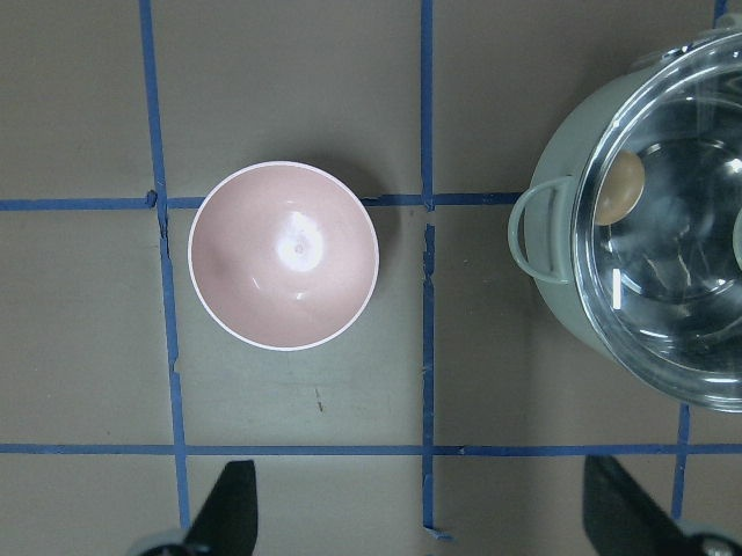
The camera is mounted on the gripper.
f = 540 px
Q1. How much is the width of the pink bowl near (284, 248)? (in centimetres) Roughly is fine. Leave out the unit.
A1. 15

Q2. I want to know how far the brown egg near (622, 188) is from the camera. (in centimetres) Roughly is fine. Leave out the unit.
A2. 41

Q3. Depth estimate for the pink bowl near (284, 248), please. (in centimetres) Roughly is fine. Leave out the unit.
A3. 49

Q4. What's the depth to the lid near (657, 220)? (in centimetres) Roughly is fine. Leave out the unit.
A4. 44

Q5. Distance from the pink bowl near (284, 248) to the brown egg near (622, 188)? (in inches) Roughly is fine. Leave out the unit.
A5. 11

